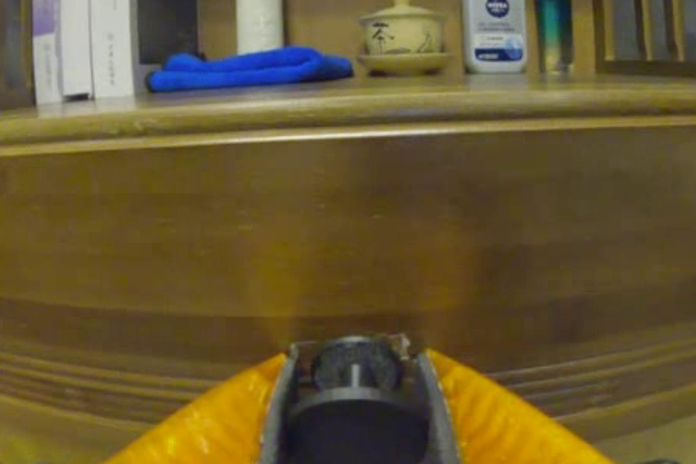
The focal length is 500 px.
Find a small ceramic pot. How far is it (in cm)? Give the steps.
Location: (401, 30)
Opposite edges: (363, 26), (443, 22)
Span in the image = √((443 - 363)² + (26 - 22)²) = 80 px
Actual span ≈ 6.9 cm
Depth = focal length · actual span / span in the image = 500 · 6.9 / 80 = 43.1 cm
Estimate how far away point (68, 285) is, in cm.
14.0
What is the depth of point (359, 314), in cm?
14.0
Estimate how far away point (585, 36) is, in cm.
47.0
